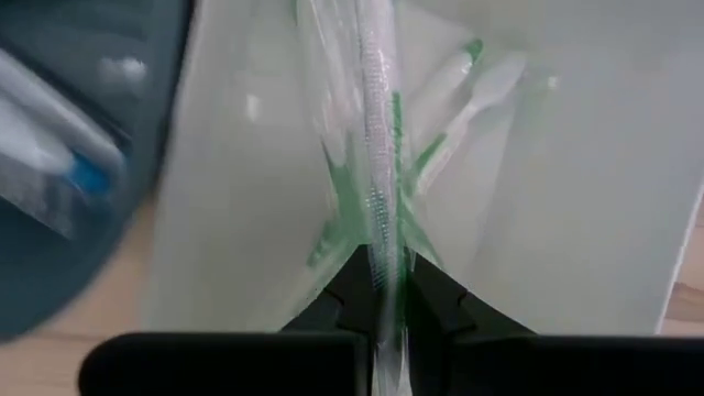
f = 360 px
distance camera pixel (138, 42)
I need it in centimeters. 12.2 cm
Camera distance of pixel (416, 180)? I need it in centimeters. 15.7 cm
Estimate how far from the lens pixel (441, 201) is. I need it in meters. 0.163 m
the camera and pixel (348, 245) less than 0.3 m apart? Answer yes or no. yes
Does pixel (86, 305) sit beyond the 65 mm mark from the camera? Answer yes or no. yes
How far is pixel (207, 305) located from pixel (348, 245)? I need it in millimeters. 64 mm
